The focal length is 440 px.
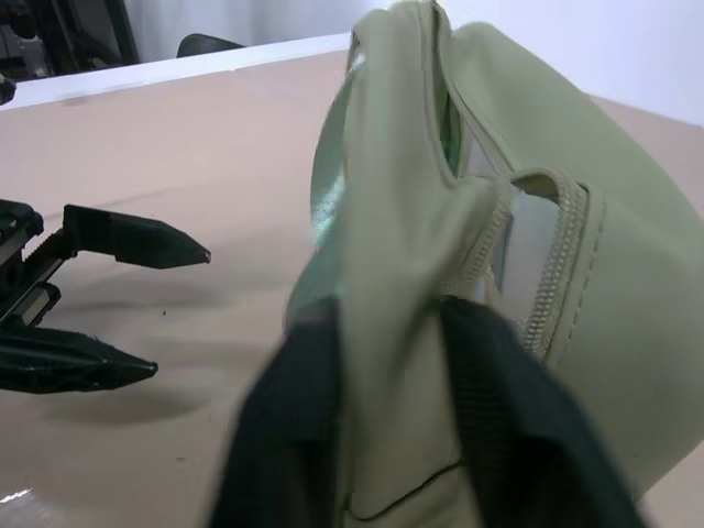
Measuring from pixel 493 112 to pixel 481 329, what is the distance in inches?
3.25

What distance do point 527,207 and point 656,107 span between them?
2.018 ft

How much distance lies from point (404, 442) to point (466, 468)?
12mm

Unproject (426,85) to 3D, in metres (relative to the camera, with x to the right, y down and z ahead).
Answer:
(0.023, -0.051, 0.124)

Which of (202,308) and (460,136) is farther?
(202,308)

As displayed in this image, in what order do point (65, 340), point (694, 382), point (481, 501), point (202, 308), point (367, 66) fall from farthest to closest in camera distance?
point (202, 308), point (65, 340), point (367, 66), point (694, 382), point (481, 501)

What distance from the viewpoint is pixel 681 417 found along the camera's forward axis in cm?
9.5

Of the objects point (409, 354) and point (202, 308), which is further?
point (202, 308)

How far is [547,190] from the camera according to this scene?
9.7 cm

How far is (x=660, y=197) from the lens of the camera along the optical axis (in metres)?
0.10

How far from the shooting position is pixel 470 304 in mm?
87

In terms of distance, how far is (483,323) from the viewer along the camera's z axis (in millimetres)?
79

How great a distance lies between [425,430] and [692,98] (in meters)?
0.65

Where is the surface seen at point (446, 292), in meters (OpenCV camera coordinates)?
(0.021, 0.006, 0.092)

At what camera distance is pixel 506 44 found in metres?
0.15

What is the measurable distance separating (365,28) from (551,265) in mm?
92

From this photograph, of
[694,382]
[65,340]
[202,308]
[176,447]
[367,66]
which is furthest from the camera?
[202,308]

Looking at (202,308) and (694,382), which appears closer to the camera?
(694,382)

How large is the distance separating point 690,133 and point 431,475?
61.3 cm

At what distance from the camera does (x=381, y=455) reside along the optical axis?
0.08 m

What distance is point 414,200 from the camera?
0.10 m

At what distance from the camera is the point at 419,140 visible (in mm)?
110

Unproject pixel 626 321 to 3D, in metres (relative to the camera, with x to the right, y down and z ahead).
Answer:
(0.058, 0.012, 0.089)
